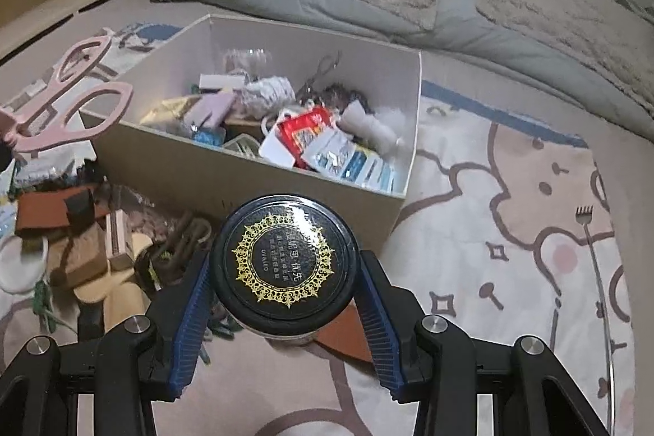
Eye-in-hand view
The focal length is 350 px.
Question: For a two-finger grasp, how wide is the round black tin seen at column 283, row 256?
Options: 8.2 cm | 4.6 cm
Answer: 4.6 cm

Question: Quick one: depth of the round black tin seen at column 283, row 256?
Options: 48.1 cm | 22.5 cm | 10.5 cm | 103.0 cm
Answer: 10.5 cm

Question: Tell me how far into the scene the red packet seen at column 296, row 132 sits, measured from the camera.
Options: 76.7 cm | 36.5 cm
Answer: 36.5 cm

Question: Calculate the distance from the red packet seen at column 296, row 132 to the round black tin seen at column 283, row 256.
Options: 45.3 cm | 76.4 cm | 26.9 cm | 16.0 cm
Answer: 26.9 cm

